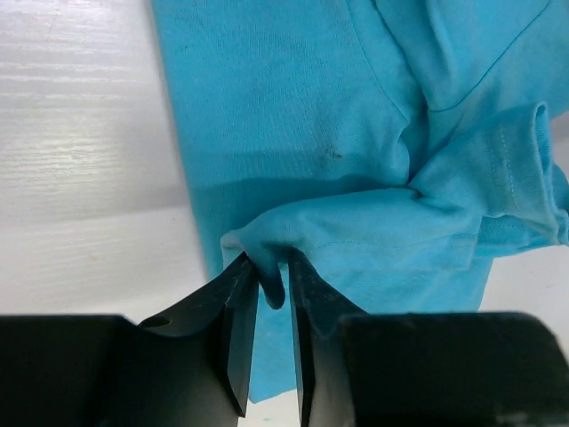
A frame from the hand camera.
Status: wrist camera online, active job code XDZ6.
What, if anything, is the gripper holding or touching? A fold of turquoise cloth
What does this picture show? A black gripper pinches a fold of a turquoise cloth that is spread on a pale wood-grain surface.
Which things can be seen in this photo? A turquoise cloth, a pale wood-grain surface and a black gripper.
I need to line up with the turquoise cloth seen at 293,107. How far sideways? right: 0.9 cm
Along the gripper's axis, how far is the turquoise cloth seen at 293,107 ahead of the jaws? 4.9 cm
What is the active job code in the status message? XDZ6
